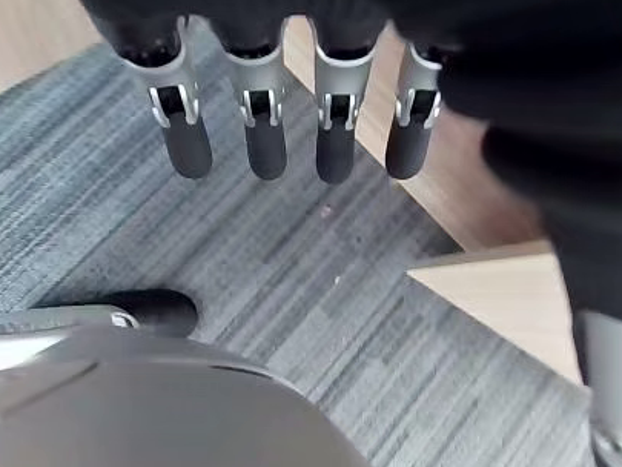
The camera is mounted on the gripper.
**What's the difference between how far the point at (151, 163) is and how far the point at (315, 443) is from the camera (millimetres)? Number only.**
451

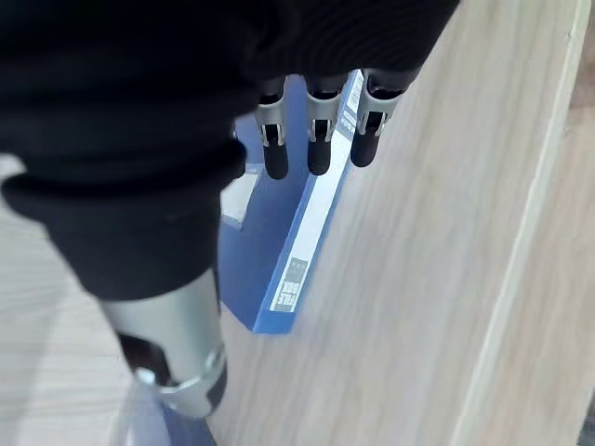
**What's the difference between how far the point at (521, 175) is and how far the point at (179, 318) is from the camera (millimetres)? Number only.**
41

